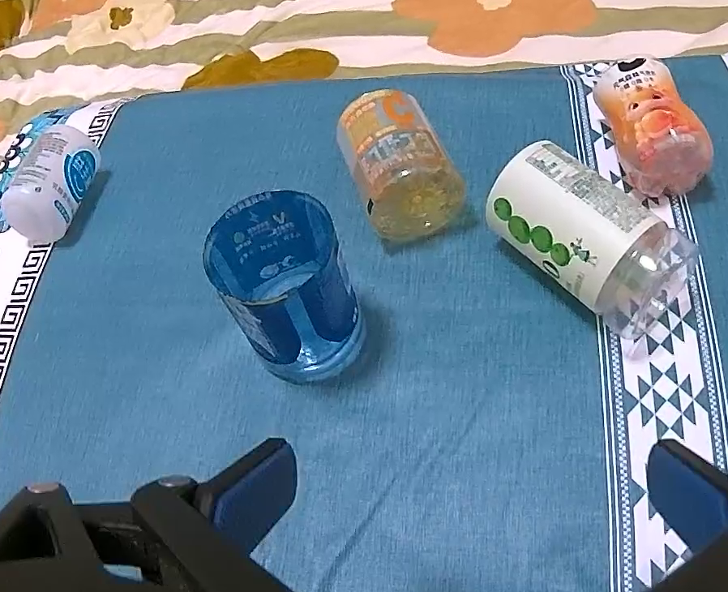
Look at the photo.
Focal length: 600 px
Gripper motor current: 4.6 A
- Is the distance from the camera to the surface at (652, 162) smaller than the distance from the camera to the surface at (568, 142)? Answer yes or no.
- Yes.
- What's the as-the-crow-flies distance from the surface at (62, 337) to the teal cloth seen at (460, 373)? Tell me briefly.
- Best guess: 273 mm.
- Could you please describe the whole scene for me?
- A blue cloth with white patterned borders is spread out, with a floral and striped fabric behind it. Five plastic bottles or containers are on it, including an upright blue one, an orange-labelled one and a white-labelled one with green circles lying on its side. Two dark gripper fingers with blue pads reach in from the bottom corners.
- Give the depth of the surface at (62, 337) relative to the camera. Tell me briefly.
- Approximately 387 mm.
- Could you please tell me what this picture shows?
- Several plastic bottles and cut-off bottle containers sit on a blue cloth with patterned borders, with a black gripper's fingers at the bottom of the view.
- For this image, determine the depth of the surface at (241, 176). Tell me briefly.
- It's 432 mm away.
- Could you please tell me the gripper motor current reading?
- 4.6 A
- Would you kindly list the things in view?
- Plastic bottles and containers, blue cloth, floral fabric, gripper fingers
